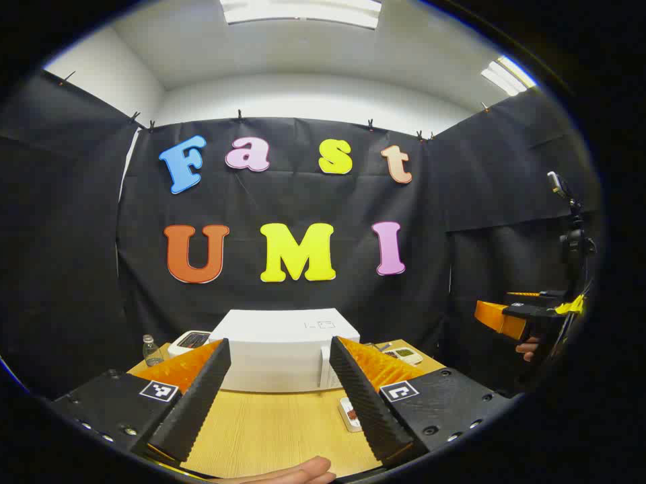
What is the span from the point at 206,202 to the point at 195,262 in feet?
1.060

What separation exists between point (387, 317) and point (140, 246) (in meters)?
1.254

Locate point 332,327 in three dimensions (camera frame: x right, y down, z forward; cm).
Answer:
(3.6, 27.8, 57.6)

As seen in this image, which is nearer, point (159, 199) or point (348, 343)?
point (348, 343)

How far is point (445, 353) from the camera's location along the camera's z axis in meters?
0.984

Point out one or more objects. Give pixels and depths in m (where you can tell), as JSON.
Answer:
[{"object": "white microwave oven", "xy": [281, 349], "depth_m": 0.465}, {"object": "wooden table", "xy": [261, 430]}, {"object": "white appliance", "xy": [190, 341], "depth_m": 0.519}]

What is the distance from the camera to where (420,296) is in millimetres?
1042

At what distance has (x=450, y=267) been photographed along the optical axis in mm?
1084

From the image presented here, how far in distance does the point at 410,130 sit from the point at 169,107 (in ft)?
5.902

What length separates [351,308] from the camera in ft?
3.139

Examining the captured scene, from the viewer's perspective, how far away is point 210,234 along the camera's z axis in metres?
0.853

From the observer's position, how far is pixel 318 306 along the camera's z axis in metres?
0.933

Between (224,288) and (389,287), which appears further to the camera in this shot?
(389,287)

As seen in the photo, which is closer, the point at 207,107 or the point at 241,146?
the point at 241,146

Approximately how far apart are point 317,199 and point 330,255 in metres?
0.297

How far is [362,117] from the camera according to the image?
115.0cm

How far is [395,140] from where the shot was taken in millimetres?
1147

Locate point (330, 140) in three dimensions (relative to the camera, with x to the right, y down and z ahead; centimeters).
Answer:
(6.0, -62.0, 105.2)
